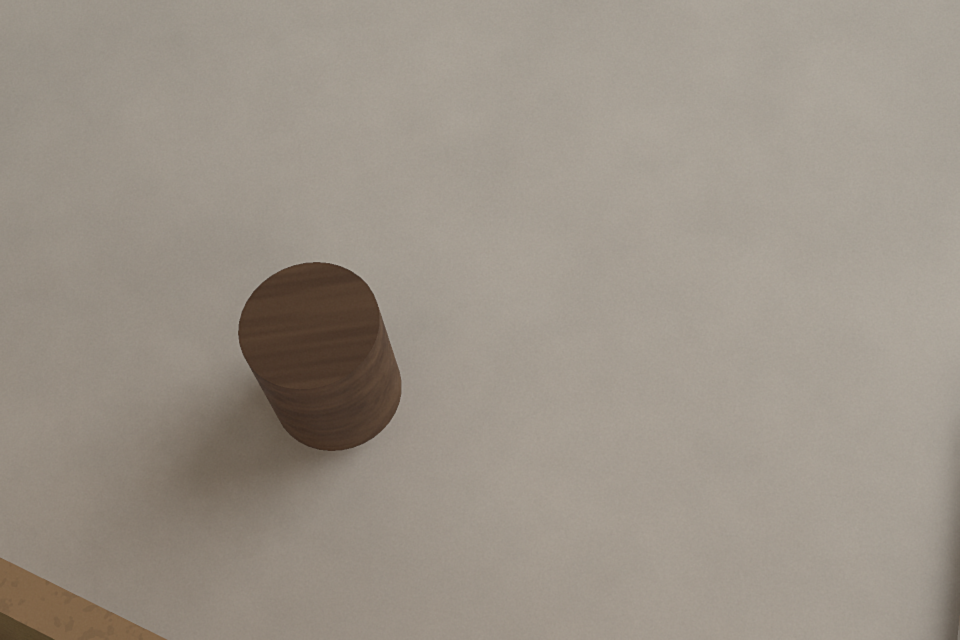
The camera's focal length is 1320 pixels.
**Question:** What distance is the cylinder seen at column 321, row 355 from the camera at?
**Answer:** Its depth is about 35.6 cm.

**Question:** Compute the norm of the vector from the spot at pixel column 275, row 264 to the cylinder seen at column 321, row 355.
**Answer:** About 7.5 cm, straight-line.

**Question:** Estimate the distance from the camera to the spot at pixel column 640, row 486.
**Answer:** 37.8 cm from the camera.

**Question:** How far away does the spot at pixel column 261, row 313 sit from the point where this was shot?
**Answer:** That's 36.4 cm.

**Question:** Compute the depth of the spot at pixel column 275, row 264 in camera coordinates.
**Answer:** 42.3 cm or so.

